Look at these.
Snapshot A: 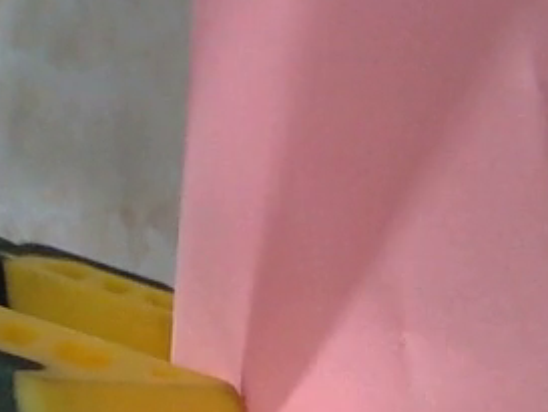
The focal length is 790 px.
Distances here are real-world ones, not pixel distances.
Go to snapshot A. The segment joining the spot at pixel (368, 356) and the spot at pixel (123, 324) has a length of 0.064 m.
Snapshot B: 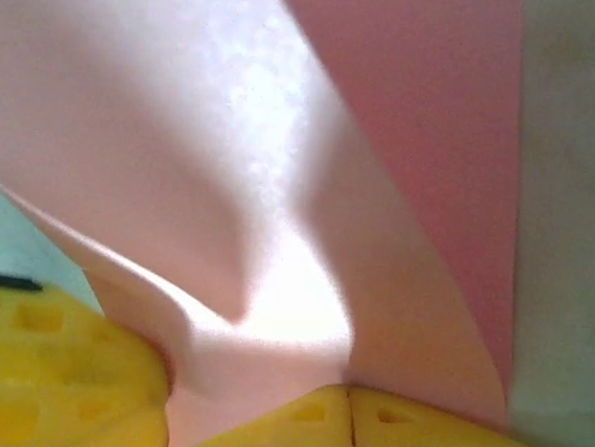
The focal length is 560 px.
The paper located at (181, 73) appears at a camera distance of 0.090 m.
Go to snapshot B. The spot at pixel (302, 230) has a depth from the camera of 0.085 m.
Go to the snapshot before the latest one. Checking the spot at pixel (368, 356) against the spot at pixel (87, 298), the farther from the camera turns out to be the spot at pixel (87, 298).
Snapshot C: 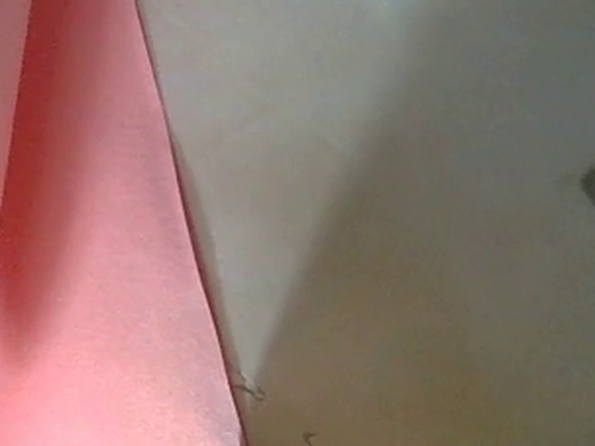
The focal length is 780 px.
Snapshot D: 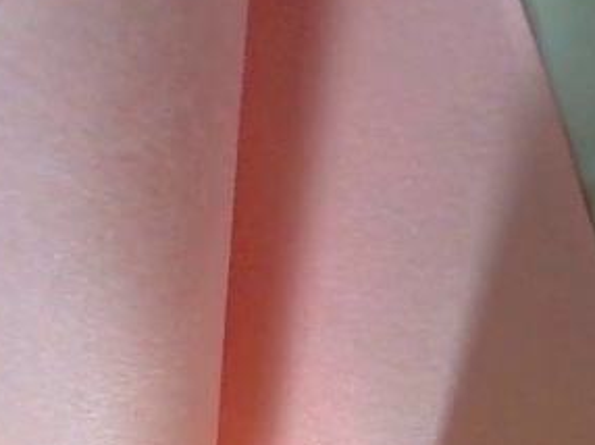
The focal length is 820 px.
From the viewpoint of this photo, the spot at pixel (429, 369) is 0.073 m away.
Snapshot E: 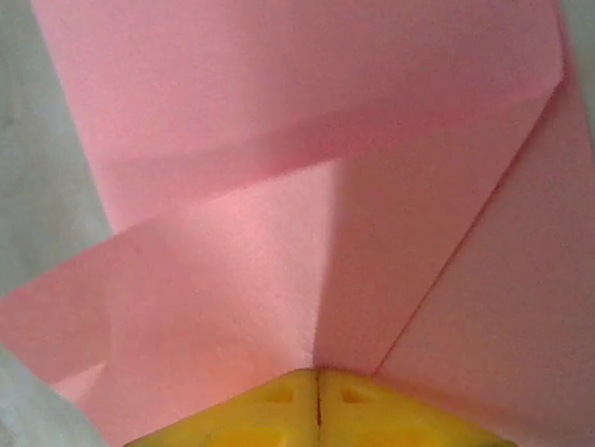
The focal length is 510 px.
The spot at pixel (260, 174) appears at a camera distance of 0.093 m.
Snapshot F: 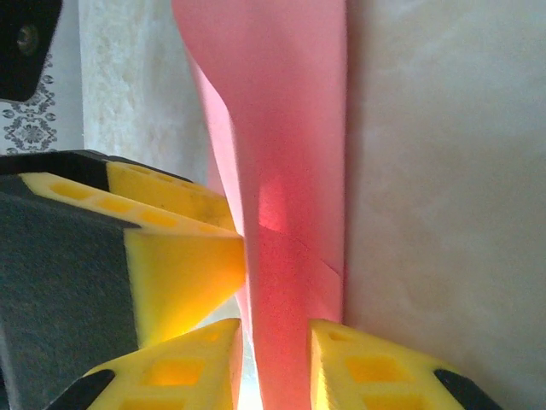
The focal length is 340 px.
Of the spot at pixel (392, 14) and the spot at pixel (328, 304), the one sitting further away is the spot at pixel (328, 304).
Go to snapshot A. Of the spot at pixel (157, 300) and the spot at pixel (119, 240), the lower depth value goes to the spot at pixel (157, 300).
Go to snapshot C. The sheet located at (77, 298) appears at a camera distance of 0.095 m.
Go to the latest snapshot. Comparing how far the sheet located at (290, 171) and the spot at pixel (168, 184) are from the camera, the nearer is the sheet located at (290, 171).
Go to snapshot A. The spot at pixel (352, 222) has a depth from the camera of 0.135 m.
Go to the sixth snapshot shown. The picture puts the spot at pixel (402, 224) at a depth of 0.084 m.
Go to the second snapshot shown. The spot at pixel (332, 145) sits 0.075 m from the camera.
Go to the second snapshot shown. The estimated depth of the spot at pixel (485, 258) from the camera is 0.066 m.
